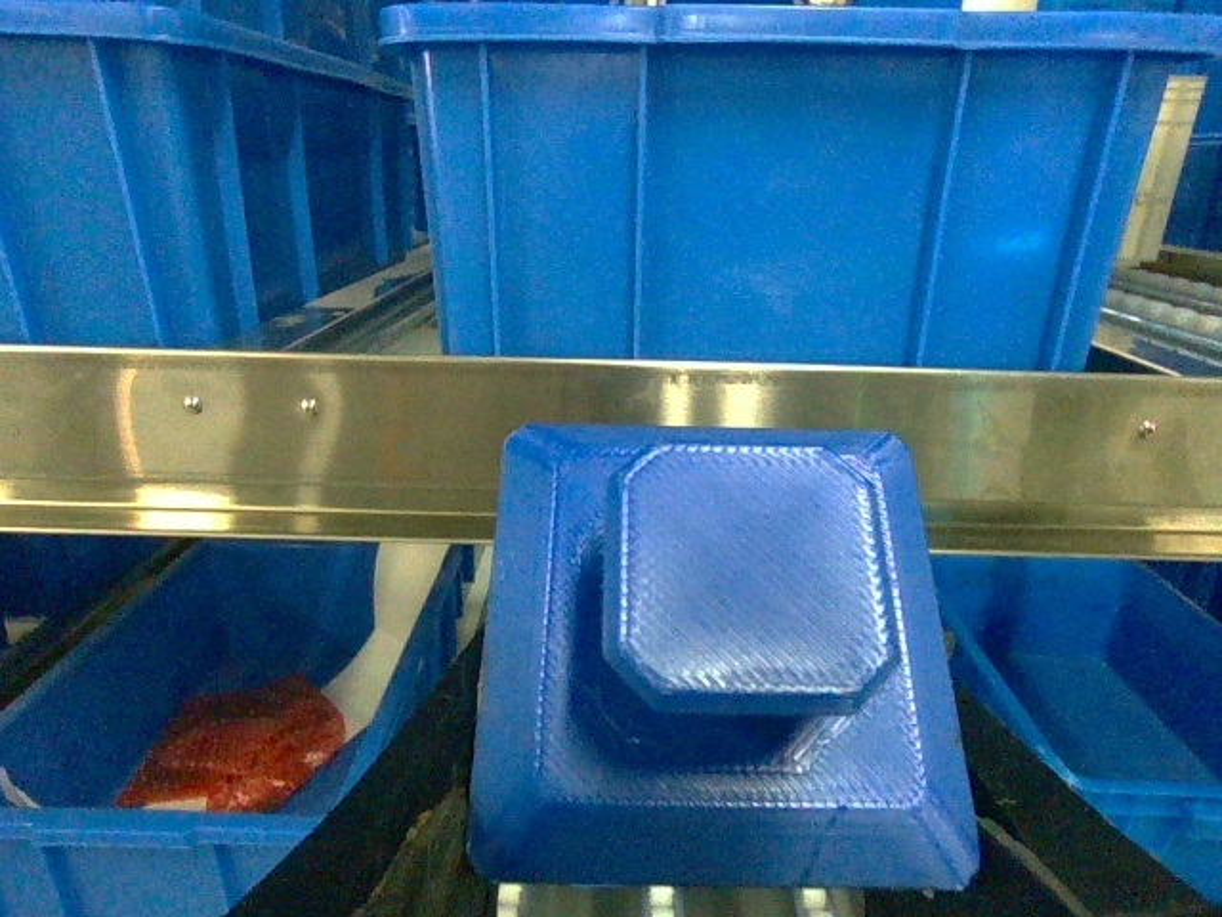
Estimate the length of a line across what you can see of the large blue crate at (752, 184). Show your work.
Real size ≈ 31.6 cm
Opposite edges: (427, 178), (1133, 192)
Size in the image = sqrt((1133 - 427)^2 + (192 - 178)^2) = 706 px
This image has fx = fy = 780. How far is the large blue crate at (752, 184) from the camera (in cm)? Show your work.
Distance from the camera = focal length * real size / size in the image = 780 * 31.6 / 706 = 34.9 cm
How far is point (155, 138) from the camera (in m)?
0.34
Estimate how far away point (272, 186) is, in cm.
43.7
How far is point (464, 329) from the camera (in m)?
0.37
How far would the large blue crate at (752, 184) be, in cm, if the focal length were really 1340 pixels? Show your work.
Distance from the camera = focal length * real size / size in the image = 1340 * 31.6 / 706 = 60.0 cm
